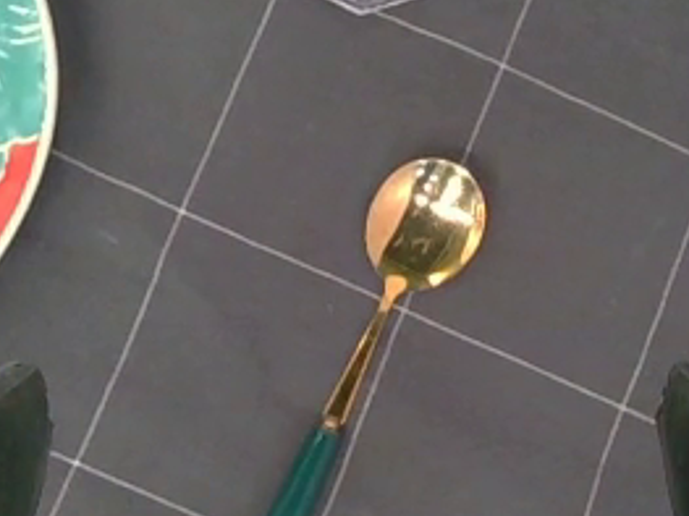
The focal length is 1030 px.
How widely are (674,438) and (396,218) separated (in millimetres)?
219

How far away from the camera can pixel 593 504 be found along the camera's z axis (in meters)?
0.36

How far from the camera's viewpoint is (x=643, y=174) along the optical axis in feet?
1.24

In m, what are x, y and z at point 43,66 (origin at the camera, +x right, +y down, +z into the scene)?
(-0.100, -0.064, 0.342)

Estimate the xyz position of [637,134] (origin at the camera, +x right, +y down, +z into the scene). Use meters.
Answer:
(0.109, -0.046, 0.378)

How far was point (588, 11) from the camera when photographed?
38.1 centimetres

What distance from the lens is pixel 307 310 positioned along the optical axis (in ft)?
1.20

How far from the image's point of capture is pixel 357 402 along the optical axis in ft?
1.19

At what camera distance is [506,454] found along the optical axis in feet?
1.19

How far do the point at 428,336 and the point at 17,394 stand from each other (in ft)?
0.80

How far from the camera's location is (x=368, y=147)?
0.37m

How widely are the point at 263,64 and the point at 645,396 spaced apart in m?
0.18

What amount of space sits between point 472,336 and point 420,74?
0.320 ft

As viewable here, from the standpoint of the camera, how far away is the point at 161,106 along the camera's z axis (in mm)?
368

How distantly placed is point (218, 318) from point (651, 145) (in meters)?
0.17

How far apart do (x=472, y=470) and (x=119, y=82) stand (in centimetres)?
18.7

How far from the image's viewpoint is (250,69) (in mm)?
372

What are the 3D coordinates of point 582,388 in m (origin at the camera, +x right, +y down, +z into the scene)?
(0.086, 0.047, 0.368)
